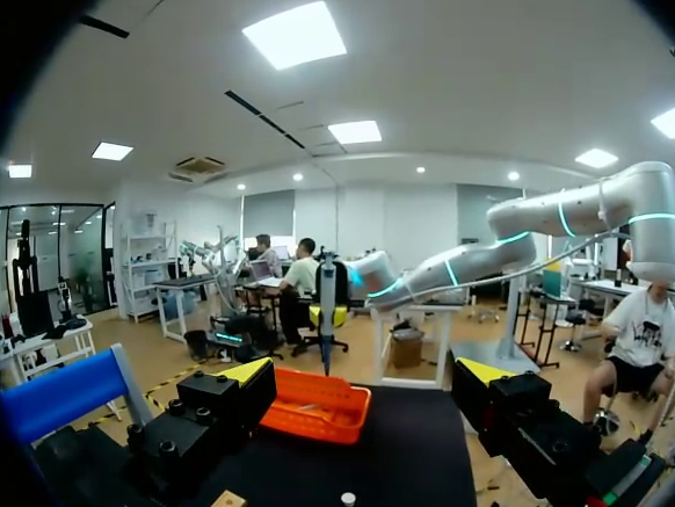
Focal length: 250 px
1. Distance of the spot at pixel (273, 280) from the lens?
~2.69 metres
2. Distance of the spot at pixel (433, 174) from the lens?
~4.33 metres
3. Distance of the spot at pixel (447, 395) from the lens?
~0.55 metres
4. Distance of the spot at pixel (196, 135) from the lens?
~2.51 metres
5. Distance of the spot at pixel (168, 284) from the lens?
~2.58 metres
